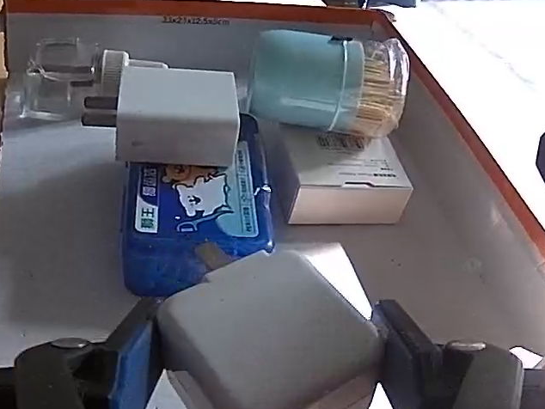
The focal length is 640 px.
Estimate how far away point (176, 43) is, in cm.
36.1
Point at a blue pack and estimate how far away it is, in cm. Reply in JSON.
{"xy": [201, 218], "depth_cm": 24.5}
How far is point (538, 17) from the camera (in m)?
1.643
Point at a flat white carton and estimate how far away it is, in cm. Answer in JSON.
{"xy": [347, 180], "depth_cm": 29.0}
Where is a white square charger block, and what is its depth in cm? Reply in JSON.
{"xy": [263, 329], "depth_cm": 12.8}
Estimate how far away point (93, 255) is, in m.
0.261
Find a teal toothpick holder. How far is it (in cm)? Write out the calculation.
Pixel: (325, 78)
Edge pixels: (250, 76), (406, 95)
Span in pixels = √((406 − 250)² + (95 − 76)²) = 157 px
Actual span ≈ 7.3 cm
Depth = focal length × actual span / span in pixels = 640 × 7.3 / 157 = 29.8 cm
